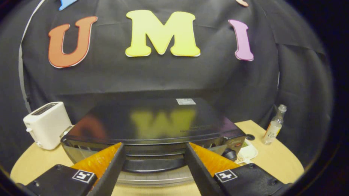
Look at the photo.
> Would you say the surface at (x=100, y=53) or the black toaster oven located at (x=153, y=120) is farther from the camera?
The surface at (x=100, y=53)
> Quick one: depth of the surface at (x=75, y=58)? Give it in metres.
0.390 m
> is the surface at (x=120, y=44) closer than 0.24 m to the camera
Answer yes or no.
No
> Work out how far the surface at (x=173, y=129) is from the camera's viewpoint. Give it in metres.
0.196 m
